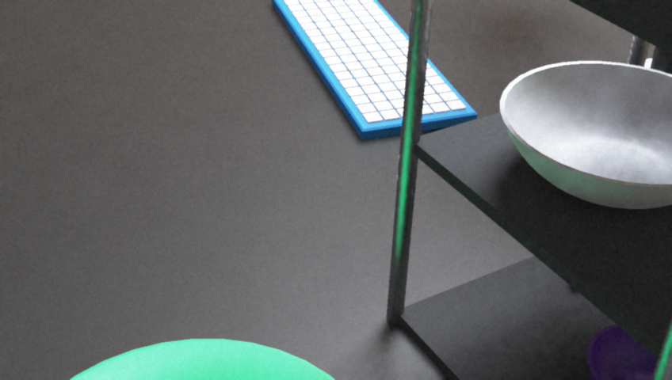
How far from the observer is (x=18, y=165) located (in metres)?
0.91

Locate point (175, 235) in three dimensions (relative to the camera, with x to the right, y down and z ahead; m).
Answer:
(-0.142, 0.040, 0.823)

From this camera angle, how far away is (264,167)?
0.92 meters

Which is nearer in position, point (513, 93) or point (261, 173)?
point (513, 93)

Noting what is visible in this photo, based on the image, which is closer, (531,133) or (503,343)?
(531,133)

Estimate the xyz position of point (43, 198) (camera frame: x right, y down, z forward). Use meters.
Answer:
(-0.272, 0.008, 0.863)

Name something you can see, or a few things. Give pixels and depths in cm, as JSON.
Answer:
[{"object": "bowl", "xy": [596, 131], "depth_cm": 64.8}]

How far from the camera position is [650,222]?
1.878ft

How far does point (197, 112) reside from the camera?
1.00m

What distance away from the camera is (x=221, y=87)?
1.05m

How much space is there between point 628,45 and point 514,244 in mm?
459

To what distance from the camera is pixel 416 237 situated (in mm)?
830

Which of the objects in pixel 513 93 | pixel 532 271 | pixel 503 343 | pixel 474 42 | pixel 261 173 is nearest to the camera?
pixel 513 93

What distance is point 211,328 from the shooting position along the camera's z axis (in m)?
0.73

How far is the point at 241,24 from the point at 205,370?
614 mm

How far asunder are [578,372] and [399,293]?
0.14 metres

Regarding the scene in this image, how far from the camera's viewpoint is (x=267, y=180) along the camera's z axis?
898 millimetres

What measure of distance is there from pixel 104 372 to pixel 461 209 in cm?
36.7
